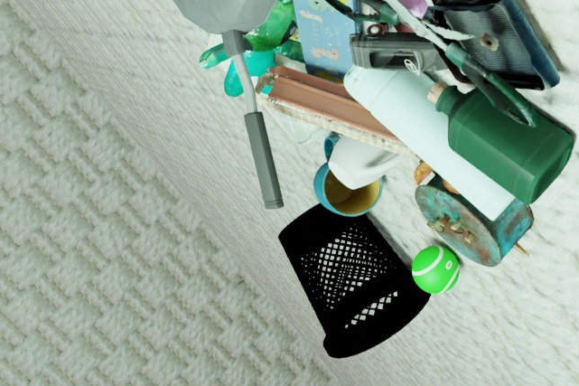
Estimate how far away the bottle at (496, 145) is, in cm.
73.0
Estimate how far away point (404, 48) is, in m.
0.73
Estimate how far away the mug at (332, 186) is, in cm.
116.1
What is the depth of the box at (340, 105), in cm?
88.4
